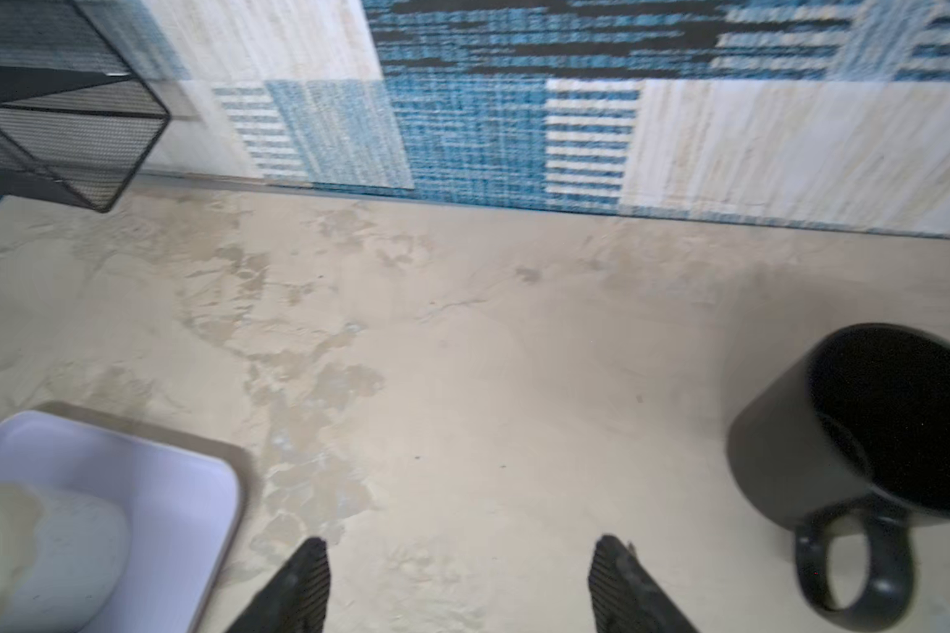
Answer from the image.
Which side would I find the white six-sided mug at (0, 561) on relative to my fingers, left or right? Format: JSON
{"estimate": "left"}

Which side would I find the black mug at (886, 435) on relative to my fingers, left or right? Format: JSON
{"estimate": "right"}

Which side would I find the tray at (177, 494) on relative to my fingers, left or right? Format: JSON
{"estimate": "left"}

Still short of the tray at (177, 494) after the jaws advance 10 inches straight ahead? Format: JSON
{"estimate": false}

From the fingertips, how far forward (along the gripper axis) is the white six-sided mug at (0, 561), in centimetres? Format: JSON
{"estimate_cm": 9.5}

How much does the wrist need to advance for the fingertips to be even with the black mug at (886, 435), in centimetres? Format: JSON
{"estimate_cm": 12.2}

